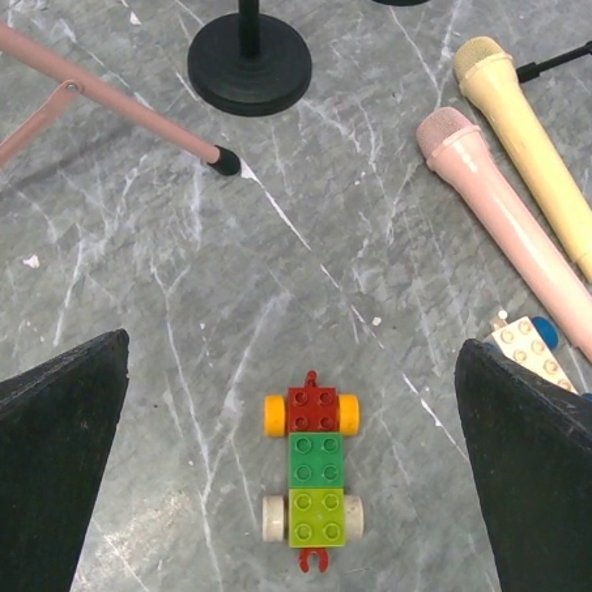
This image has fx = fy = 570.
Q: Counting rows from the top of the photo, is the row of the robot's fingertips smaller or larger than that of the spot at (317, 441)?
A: The row number is smaller for the robot's fingertips.
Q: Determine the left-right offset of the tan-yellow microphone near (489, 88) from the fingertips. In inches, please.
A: About 6.0 in to the right, I think.
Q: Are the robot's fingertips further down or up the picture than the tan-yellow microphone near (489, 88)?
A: In the picture, the robot's fingertips appear further down.
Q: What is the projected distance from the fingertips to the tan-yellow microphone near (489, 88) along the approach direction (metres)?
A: 0.351 m.
